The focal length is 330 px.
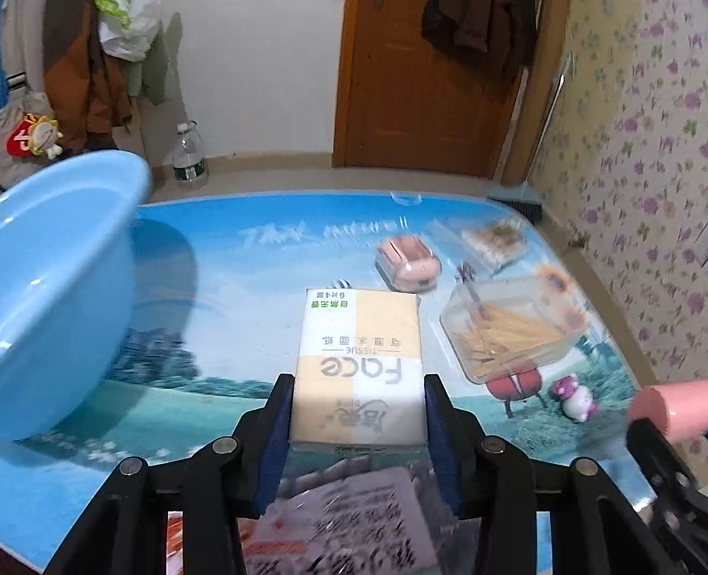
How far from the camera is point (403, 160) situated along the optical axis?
156.0cm

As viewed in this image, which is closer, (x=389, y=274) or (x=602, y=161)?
(x=389, y=274)

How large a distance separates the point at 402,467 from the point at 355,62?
1.504m

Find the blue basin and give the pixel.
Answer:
(34,300)

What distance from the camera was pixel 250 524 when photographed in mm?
117

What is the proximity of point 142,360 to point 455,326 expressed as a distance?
21.2 centimetres

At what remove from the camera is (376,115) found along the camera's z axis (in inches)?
54.65

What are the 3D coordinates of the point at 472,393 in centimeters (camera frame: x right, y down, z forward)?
(7.1, 6.3, 18.1)

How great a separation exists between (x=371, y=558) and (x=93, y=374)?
0.547 feet

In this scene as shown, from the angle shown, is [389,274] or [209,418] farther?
[389,274]

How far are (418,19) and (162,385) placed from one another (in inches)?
60.77

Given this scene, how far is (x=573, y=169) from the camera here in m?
1.217

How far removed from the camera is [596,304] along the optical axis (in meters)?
1.085

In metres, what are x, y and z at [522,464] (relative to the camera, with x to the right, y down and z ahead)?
(0.040, 0.042, 0.062)

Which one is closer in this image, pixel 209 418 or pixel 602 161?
pixel 209 418

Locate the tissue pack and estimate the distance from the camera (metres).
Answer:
[360, 364], 0.112 metres

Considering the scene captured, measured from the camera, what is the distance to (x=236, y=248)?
0.261 m

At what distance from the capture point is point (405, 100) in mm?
1332

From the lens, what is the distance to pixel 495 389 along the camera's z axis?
18.4cm
